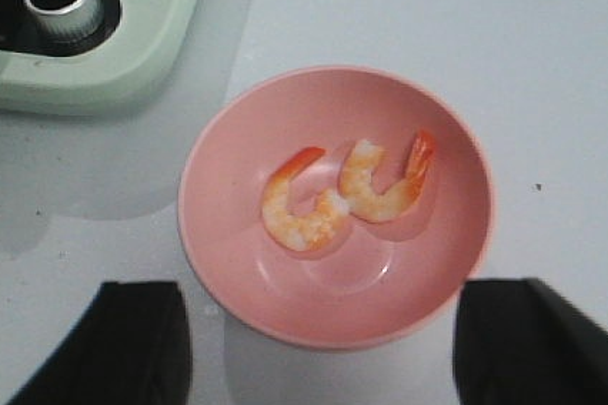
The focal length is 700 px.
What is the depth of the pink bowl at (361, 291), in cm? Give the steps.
Real size ~ 13.3 cm
Edge pixels: (179, 208), (491, 208)
Size in pixels = 491 - 179 = 312 px
Distance = focal length * real size / size in pixels = 700 * 13.3 / 312 = 29.8 cm
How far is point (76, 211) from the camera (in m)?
0.366
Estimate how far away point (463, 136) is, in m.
0.316
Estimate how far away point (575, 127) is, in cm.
37.8
